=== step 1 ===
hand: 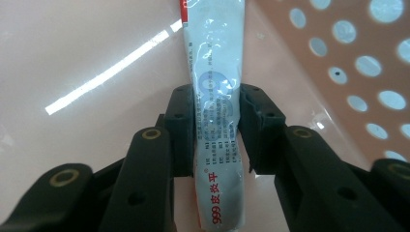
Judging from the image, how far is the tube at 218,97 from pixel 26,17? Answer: approximately 4.1 inches
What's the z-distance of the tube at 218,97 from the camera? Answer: approximately 3.7 inches
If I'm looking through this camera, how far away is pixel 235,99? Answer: approximately 3.7 inches
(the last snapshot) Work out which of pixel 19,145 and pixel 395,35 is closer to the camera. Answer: pixel 395,35
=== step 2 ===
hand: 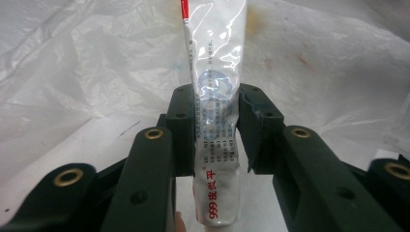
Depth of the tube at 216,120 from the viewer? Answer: approximately 3.7 inches
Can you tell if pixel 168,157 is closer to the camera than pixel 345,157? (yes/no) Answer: yes
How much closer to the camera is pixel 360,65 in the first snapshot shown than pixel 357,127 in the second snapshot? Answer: 5.1 inches
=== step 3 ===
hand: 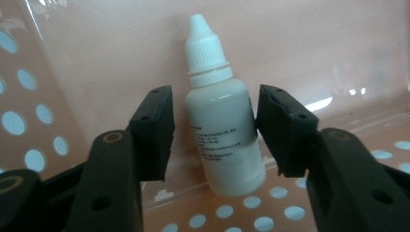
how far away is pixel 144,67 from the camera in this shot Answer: approximately 4.4 inches
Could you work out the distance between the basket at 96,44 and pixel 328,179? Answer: approximately 4.5 inches
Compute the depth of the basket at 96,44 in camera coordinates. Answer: approximately 4.2 inches
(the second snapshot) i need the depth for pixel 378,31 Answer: approximately 11.9 inches
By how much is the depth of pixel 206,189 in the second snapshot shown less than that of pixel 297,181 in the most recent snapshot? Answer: 1.0 inches
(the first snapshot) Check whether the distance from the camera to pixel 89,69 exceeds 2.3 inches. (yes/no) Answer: yes
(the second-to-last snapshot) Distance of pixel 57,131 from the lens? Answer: approximately 6.9 inches
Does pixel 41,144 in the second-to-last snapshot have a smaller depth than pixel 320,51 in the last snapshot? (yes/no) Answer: no
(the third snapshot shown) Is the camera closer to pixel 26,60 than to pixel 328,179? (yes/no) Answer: no
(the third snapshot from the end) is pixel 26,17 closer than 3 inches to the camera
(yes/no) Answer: no
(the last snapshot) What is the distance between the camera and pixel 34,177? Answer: approximately 2.2 inches
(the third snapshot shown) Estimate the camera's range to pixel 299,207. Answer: approximately 3.9 inches
